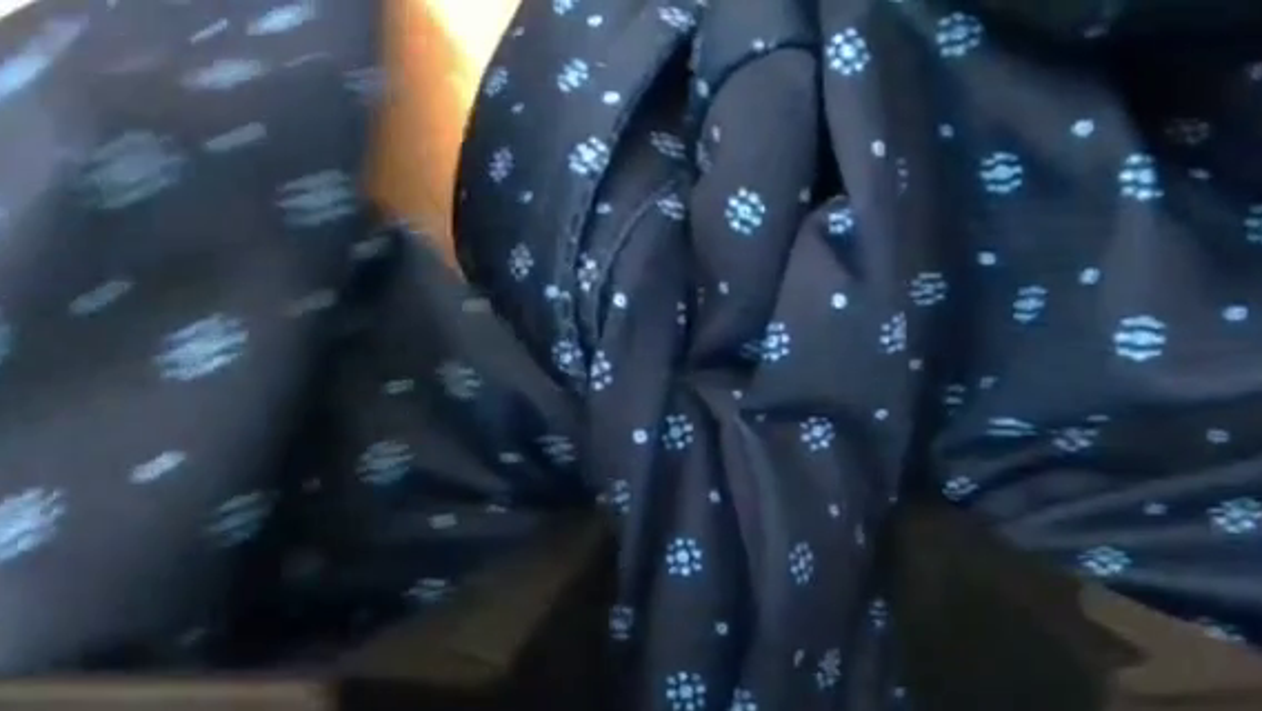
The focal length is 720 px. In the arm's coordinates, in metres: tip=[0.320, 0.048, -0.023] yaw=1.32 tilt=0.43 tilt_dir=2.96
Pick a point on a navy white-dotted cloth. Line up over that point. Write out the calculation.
Navy white-dotted cloth: pixel (874, 334)
Where the gripper would land: (763, 523)
Error right in the picture: about 0.013 m
Error up in the picture: about 0.026 m
Picture right, in the arm's axes = (cos(yaw), sin(yaw)) = (cos(1.32), sin(1.32)) = (0.248, 0.969)
Picture up, in the arm's axes = (-sin(yaw), cos(yaw)) = (-0.969, 0.248)
Move = error right * picture right + error up * picture up = 0.013 * (0.248, 0.969) + 0.026 * (-0.969, 0.248) = (-0.022, 0.019) m
Target = tip + move = (0.320, 0.048) + (-0.022, 0.019) = (0.298, 0.067) m
Length of the move = sqrt((-0.022)^2 + 0.019^2) = 0.029 m
Lined up before the move (within 0.02 m)? 0.029 >= 0.02, so no
